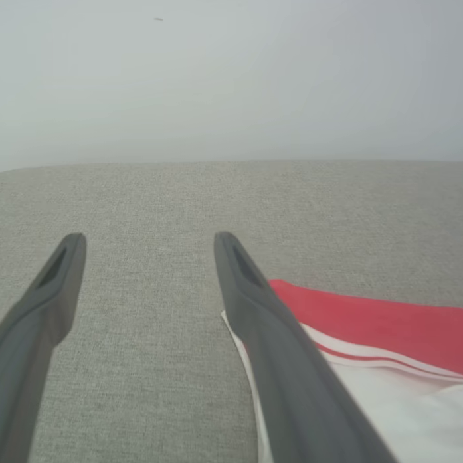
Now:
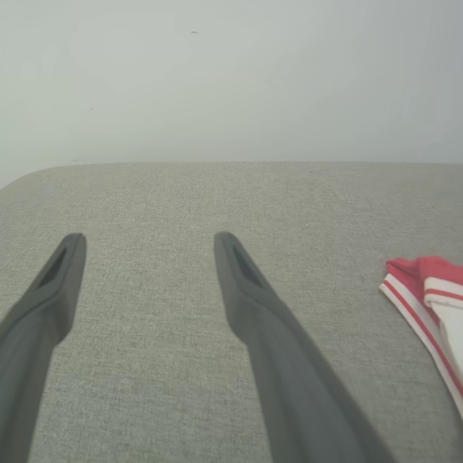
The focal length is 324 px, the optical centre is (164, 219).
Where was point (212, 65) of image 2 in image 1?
[178, 55]
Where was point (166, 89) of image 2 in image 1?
[129, 81]
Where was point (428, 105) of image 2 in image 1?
[398, 98]
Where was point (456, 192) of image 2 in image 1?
[430, 198]
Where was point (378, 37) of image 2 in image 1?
[350, 27]
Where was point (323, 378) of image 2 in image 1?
on the gripper
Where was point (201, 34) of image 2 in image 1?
[165, 21]
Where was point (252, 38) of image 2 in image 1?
[220, 26]
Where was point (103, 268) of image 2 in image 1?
hidden
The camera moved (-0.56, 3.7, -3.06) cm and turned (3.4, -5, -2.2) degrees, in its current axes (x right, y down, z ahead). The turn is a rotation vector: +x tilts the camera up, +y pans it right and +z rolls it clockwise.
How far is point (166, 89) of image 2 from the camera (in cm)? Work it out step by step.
Same point in image 1: (129, 81)
Lens distortion: small
With the camera's turn undone = (129, 81) rotated by (-3.4, 5, 2.2) degrees = (163, 103)
Disparity in y = 103 − 89 = 14 px
Pixels from centre = 103 − 219 = -116 px
Depth = (focal length × move down − pixels from centre × move ahead) ÷ disparity = (324 × 3.7 − (-116) × (-3.06)) ÷ 14 = (1198.8 − 354.96) ÷ 14 = 843.84 ÷ 14 = 60.3 cm
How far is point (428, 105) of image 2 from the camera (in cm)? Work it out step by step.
Same point in image 1: (398, 98)
Lens distortion: too large to triangulate
Estimated depth ≈ 52.0 cm
